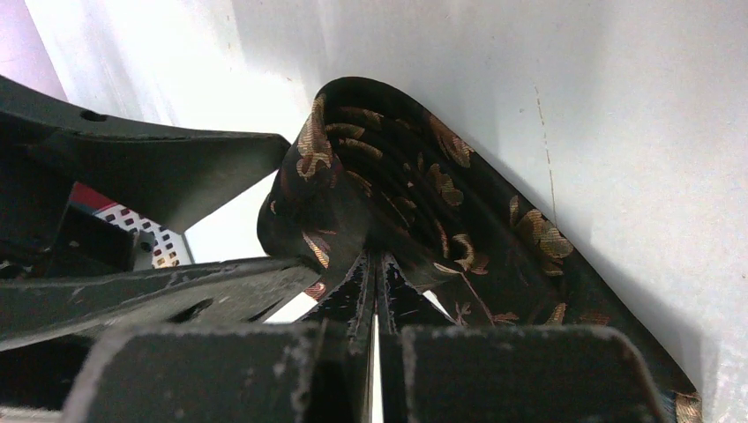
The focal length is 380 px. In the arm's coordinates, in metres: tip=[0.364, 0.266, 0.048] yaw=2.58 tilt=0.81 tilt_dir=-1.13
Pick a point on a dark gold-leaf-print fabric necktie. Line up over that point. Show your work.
Dark gold-leaf-print fabric necktie: at (385, 185)
Spot straight below the gripper: (412, 233)
Offset right in the image: about -0.015 m
Offset up in the image: about 0.019 m
Image right, in the arm's axes = (cos(yaw), sin(yaw)) = (cos(2.58), sin(2.58)) = (-0.846, 0.533)
Image up, in the arm's axes = (-sin(yaw), cos(yaw)) = (-0.533, -0.846)
Move = offset right * image right + offset up * image up = -0.015 * (-0.846, 0.533) + 0.019 * (-0.533, -0.846) = (0.003, -0.024) m
New position = tip + move = (0.364, 0.266) + (0.003, -0.024) = (0.367, 0.242) m
Length of the move = sqrt(0.003^2 + (-0.024)^2) = 0.024 m
Lined up before the move (within 0.02 m)? 0.024 >= 0.02, so no
